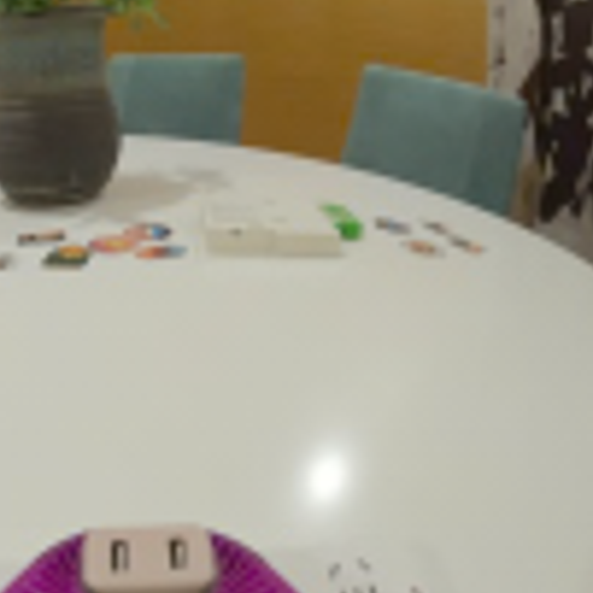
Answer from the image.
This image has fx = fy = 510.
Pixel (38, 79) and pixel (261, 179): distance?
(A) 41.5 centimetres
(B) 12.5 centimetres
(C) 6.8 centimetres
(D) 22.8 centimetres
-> A
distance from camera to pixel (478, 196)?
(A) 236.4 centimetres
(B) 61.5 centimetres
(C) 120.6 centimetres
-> C
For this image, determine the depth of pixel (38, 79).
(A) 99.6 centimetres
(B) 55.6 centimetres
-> B
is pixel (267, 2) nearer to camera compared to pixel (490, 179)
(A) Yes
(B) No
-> B
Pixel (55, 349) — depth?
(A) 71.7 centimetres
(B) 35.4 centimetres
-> B
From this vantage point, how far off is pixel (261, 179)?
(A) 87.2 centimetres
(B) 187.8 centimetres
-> A
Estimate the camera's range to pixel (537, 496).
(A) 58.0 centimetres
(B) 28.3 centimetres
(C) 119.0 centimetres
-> B
